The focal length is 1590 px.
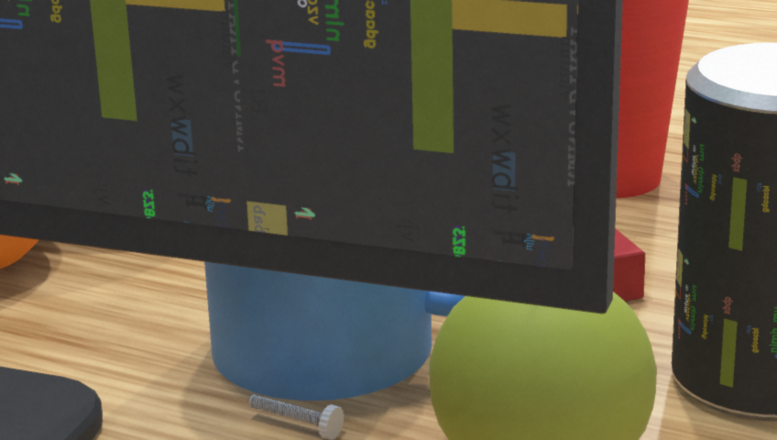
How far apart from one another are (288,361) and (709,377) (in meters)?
0.152

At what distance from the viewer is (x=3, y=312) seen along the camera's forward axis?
66.2cm

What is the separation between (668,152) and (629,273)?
0.570 feet

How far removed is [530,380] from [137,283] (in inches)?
9.66

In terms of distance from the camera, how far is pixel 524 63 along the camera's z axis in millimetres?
386

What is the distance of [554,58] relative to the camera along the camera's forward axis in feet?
1.254

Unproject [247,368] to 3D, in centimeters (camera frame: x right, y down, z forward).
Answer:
(-5.2, 5.5, 59.3)

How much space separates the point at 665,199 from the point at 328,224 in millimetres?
363

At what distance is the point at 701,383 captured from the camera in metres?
0.570

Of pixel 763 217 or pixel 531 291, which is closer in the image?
pixel 531 291

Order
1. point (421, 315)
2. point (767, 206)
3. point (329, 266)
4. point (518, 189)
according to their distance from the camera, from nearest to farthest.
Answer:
point (518, 189) < point (329, 266) < point (767, 206) < point (421, 315)

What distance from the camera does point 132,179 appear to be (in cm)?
43.8

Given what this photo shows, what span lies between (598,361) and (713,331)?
0.080 metres

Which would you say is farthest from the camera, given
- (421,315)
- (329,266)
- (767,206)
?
(421,315)

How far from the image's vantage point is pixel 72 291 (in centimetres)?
67.8

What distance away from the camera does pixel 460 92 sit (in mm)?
394

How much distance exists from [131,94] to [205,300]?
250 mm

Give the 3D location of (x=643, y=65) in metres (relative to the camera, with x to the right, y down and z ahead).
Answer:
(0.116, -0.070, 0.724)

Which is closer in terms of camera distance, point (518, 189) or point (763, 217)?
point (518, 189)

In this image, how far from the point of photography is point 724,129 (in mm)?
529

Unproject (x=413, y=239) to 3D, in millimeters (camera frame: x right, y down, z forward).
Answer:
(7, 5, 415)

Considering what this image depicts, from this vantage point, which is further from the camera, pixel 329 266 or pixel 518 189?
pixel 329 266

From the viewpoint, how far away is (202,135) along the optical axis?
0.424m
